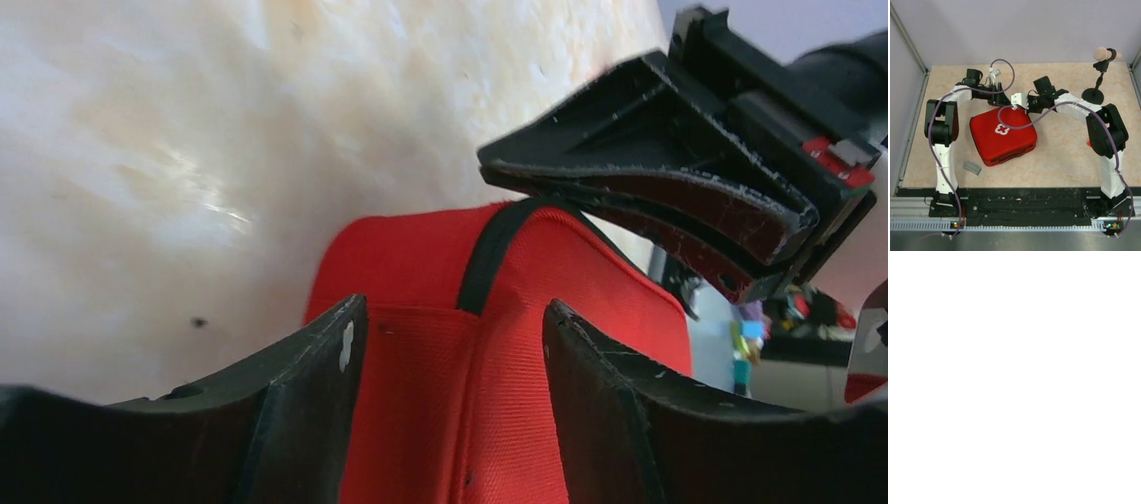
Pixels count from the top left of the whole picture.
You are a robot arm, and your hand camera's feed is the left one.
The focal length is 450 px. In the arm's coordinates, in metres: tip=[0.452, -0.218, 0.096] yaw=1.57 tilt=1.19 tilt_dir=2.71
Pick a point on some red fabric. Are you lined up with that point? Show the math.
Red fabric: at (504, 357)
Spot straight below the gripper: (451, 311)
Offset right in the image ~ 0.008 m
Offset up in the image ~ -0.015 m
Image right, in the arm's axes = (cos(yaw), sin(yaw)) = (cos(1.57), sin(1.57)) = (0.001, 1.000)
Image up, in the arm's axes = (-sin(yaw), cos(yaw)) = (-1.000, 0.001)
Move = offset right * image right + offset up * image up = 0.008 * (0.001, 1.000) + (-0.015) * (-1.000, 0.001) = (0.015, 0.008) m
New position = tip + move = (0.452, -0.218) + (0.015, 0.008) = (0.467, -0.210) m
Distance to move = sqrt(0.015**2 + 0.008**2) = 0.017 m
Lined up (within 0.02 m)? 0.017 < 0.02, so yes
